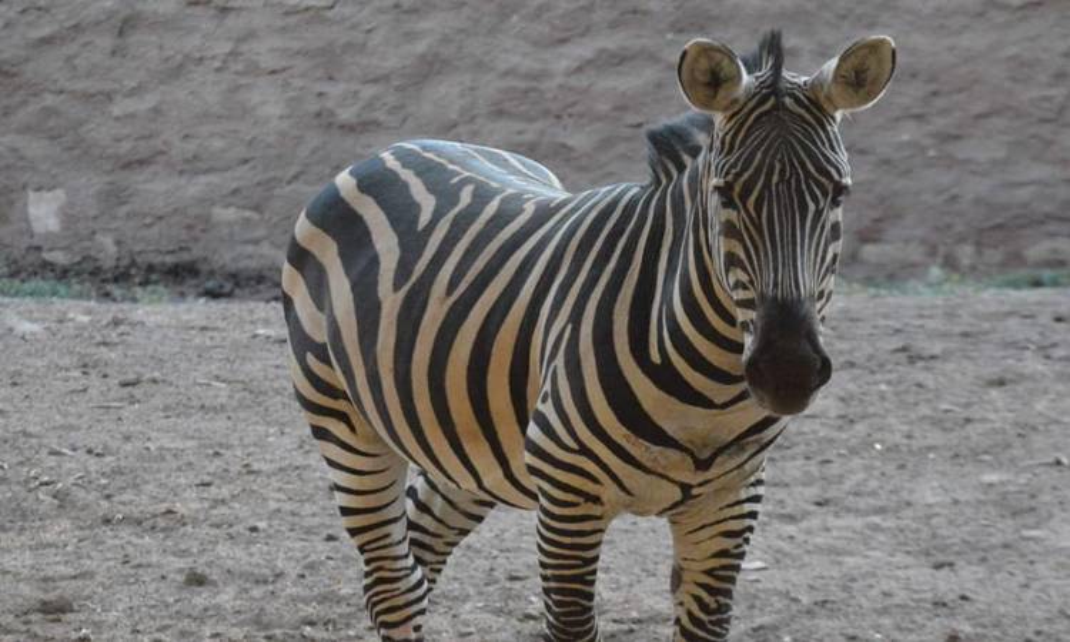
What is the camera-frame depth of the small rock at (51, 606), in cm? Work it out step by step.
Opposite edges: (34, 608), (73, 604)
Physical size across the line of sight ≈ 12.4 cm
Size in the image = √((73 - 34)² + (608 - 604)²) = 39 px
Focal length ≈ 3350 px
Distance = focal length · physical size / size in the image = 3350 · 12.4 / 39 = 1065.1 cm
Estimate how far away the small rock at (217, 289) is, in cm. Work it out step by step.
Opposite edges: (201, 288), (234, 288)
Physical size across the line of sight ≈ 19.9 cm
Size in the image = 234 - 201 = 33 px
Distance = focal length · physical size / size in the image = 3350 · 19.9 / 33 = 2020.2 cm
